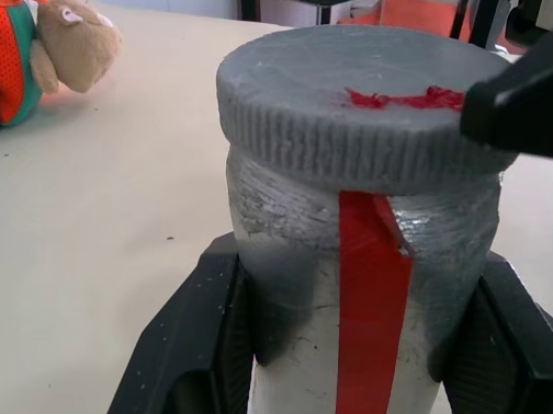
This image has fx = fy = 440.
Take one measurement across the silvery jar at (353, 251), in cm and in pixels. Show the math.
True span: about 3.9 cm
Opposite edges: (243, 263), (493, 237)
Span in the image = sqrt((493 - 243)^2 + (263 - 237)^2) = 251 px
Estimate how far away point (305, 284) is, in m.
0.063
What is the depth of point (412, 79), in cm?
6.5
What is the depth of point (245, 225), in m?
0.067
